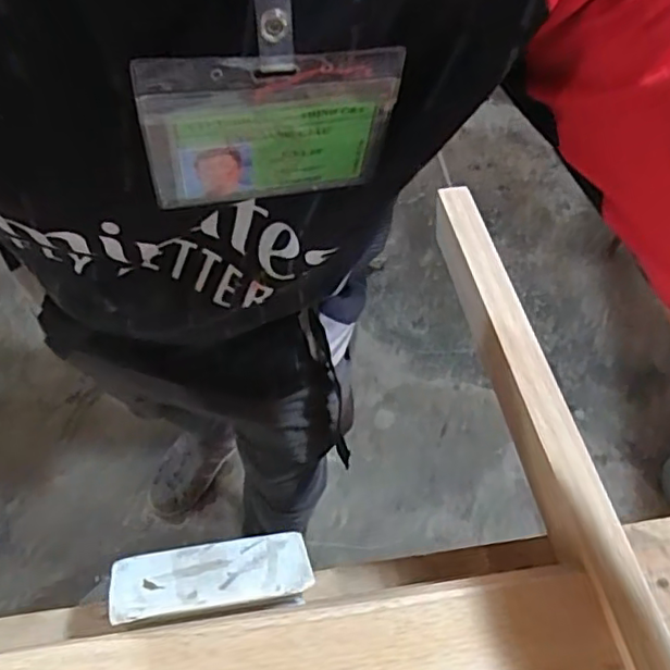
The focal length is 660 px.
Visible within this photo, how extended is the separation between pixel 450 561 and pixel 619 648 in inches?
5.30

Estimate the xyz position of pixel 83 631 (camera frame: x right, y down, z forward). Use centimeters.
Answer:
(-17.5, 20.6, 45.7)

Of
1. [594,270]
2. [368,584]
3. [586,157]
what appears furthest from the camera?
[594,270]

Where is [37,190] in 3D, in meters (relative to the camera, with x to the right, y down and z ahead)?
(-0.144, -0.070, 0.319)

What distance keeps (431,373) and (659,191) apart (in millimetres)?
1284

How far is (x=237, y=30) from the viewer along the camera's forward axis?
9.33 inches

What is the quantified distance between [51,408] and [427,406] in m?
0.83

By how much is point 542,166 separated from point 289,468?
4.682 feet

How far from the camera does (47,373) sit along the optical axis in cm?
147.4

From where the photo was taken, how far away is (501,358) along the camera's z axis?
519mm

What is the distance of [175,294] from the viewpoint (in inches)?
17.53

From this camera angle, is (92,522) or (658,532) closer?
(658,532)

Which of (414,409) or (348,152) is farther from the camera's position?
(414,409)

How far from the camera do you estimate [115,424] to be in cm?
141.7

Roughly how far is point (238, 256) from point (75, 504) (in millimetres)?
1095

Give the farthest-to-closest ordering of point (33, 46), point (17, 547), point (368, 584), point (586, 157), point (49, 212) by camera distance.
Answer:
1. point (17, 547)
2. point (368, 584)
3. point (49, 212)
4. point (586, 157)
5. point (33, 46)

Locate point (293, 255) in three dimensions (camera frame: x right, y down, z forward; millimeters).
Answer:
(-24, -45, 370)

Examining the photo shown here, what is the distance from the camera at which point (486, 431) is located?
1.46 meters

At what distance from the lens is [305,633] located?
0.39 meters

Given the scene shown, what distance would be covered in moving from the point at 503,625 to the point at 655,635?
0.09 metres

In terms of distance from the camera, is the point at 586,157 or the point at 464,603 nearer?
the point at 586,157

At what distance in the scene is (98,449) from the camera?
1.39 metres

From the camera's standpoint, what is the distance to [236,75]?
24.0cm
